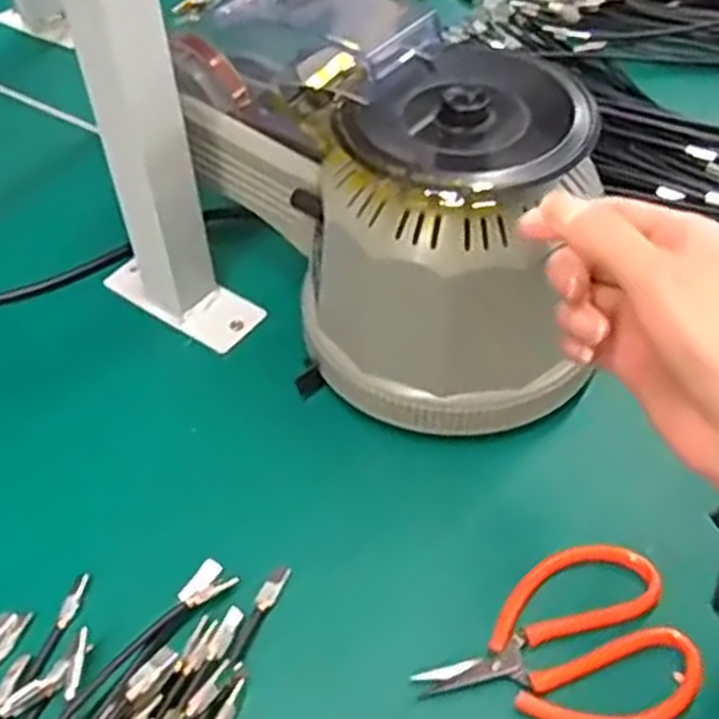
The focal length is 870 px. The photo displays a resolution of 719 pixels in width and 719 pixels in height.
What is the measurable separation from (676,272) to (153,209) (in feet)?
0.859

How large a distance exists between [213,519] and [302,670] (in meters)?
0.087

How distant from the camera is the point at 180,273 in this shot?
476 mm

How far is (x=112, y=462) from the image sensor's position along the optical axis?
447 mm

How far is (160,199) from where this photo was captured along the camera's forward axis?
439 mm

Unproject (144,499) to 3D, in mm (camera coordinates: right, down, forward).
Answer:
(-105, 68, 432)

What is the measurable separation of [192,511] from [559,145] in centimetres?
24.1

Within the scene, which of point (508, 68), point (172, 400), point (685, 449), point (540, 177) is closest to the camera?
point (685, 449)

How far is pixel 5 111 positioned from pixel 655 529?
0.554 metres

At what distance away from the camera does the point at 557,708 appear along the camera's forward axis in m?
0.354

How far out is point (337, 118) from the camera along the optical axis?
386 mm

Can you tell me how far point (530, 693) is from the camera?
35.8 cm

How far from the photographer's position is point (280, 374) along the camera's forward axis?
479 mm

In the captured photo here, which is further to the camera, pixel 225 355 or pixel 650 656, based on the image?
pixel 225 355

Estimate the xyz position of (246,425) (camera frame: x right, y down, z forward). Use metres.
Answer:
(-0.059, 0.034, 0.460)

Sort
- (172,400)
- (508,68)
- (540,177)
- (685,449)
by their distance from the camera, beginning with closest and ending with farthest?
(685,449), (540,177), (508,68), (172,400)

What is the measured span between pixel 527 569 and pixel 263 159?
0.794 feet

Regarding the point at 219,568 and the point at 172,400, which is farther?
the point at 172,400

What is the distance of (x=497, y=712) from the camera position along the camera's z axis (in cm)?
35.6

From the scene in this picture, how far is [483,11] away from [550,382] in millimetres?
447

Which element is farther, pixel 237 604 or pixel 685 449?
pixel 237 604

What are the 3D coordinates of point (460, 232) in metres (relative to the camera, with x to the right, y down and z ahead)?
(0.043, -0.055, 0.372)

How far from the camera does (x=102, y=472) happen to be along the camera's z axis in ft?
1.456
